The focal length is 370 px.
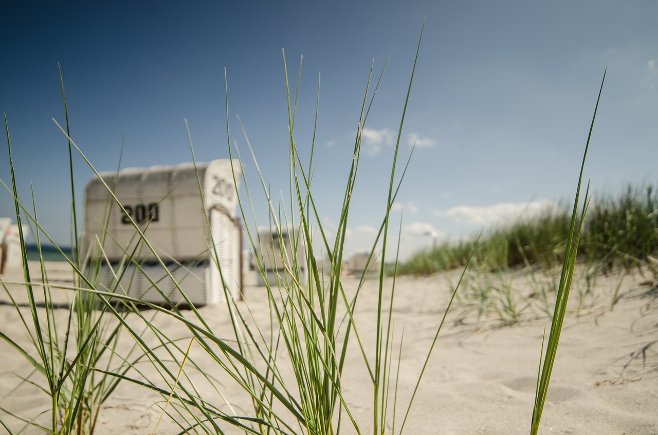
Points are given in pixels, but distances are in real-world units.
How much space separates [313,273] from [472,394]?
770 millimetres

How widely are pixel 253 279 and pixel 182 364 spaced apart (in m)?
8.20

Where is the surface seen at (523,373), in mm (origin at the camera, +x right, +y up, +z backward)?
(636, -509, -1201)

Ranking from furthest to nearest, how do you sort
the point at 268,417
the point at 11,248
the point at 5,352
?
the point at 11,248, the point at 5,352, the point at 268,417

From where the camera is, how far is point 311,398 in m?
0.58

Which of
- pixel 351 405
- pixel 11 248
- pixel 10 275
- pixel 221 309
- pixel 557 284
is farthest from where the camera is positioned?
pixel 11 248

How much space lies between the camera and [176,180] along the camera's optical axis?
3.46m

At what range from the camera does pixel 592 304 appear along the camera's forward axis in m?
1.89

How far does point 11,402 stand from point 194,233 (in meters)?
2.38

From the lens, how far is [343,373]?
4.51ft

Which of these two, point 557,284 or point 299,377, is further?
point 557,284

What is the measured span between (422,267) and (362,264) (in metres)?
3.11

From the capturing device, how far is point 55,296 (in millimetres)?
3809

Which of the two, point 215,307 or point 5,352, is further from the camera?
point 215,307

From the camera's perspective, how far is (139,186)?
140 inches

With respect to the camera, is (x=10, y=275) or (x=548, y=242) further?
(x=10, y=275)

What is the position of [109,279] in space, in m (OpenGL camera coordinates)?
(-2.04, -0.58, -3.41)

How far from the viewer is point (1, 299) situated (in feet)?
11.4

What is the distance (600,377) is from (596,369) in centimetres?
9

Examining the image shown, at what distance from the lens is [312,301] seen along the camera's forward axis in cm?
58

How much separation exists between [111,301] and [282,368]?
1.60 meters

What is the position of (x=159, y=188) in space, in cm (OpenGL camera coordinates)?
(-161, 28, -348)

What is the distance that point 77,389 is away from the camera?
73cm
